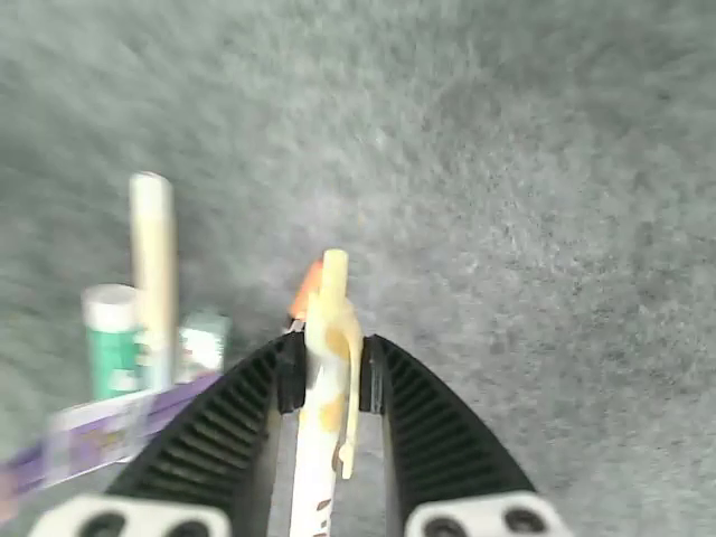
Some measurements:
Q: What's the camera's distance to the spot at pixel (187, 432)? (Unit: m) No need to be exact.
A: I'd estimate 0.09 metres.
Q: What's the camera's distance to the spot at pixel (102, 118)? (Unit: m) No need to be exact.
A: I'd estimate 0.19 metres.
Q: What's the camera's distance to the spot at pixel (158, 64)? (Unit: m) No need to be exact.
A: I'd estimate 0.18 metres.
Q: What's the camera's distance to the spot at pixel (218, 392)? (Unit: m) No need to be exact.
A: I'd estimate 0.10 metres.
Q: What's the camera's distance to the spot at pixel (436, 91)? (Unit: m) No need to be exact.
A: I'd estimate 0.18 metres.
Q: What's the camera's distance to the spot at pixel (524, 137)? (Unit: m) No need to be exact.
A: I'd estimate 0.19 metres.
